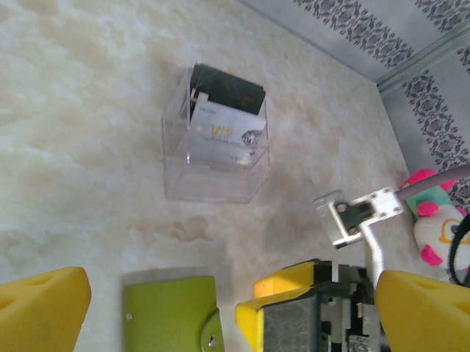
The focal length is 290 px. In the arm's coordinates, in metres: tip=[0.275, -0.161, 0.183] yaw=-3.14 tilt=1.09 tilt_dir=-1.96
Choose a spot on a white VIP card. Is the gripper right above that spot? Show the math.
White VIP card: pixel (225, 132)
Where the gripper would land: (96, 311)
Error right in the image: about 0.080 m
Error up in the image: about 0.176 m
Image right, in the arm's axes = (cos(yaw), sin(yaw)) = (cos(-3.14), sin(-3.14)) = (-1.000, -0.002)
Image up, in the arm's axes = (-sin(yaw), cos(yaw)) = (0.002, -1.000)
Move = error right * image right + error up * image up = 0.080 * (-1.000, -0.002) + 0.176 * (0.002, -1.000) = (-0.080, -0.176) m
Goal = tip + move = (0.275, -0.161) + (-0.080, -0.176) = (0.195, -0.337) m
Length of the move = sqrt((-0.080)^2 + (-0.176)^2) = 0.193 m
Lined up (within 0.02 m)? 0.193 >= 0.02, so no
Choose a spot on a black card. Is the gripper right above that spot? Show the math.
Black card: pixel (227, 88)
Where the gripper would land: (96, 311)
Error right in the image: about 0.067 m
Error up in the image: about 0.215 m
Image right, in the arm's axes = (cos(yaw), sin(yaw)) = (cos(-3.14), sin(-3.14)) = (-1.000, -0.002)
Image up, in the arm's axes = (-sin(yaw), cos(yaw)) = (0.002, -1.000)
Move = error right * image right + error up * image up = 0.067 * (-1.000, -0.002) + 0.215 * (0.002, -1.000) = (-0.067, -0.215) m
Goal = tip + move = (0.275, -0.161) + (-0.067, -0.215) = (0.208, -0.376) m
Length of the move = sqrt((-0.067)^2 + (-0.215)^2) = 0.225 m
Lined up (within 0.02 m)? 0.225 >= 0.02, so no
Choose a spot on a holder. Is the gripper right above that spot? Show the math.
Holder: pixel (169, 316)
Where the gripper would land: (96, 311)
Error right in the image: about 0.051 m
Error up in the image: about -0.001 m
Image right, in the arm's axes = (cos(yaw), sin(yaw)) = (cos(-3.14), sin(-3.14)) = (-1.000, -0.002)
Image up, in the arm's axes = (-sin(yaw), cos(yaw)) = (0.002, -1.000)
Move = error right * image right + error up * image up = 0.051 * (-1.000, -0.002) + (-0.001) * (0.002, -1.000) = (-0.051, 0.001) m
Goal = tip + move = (0.275, -0.161) + (-0.051, 0.001) = (0.224, -0.160) m
Length of the move = sqrt((-0.051)^2 + 0.001^2) = 0.051 m
Lined up (within 0.02 m)? 0.051 >= 0.02, so no
